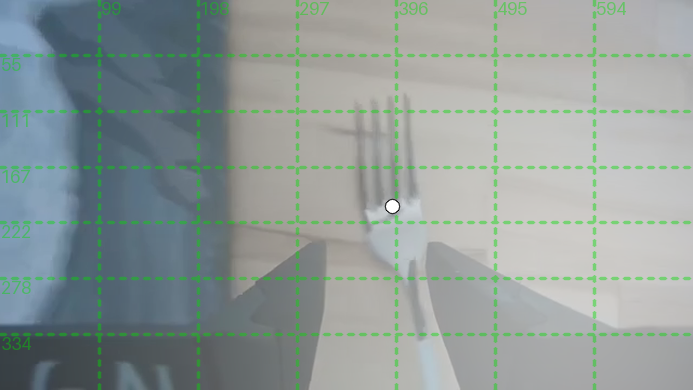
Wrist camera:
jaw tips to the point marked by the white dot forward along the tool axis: 0.5 in
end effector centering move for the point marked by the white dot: right 0.2 in / up 0.5 in
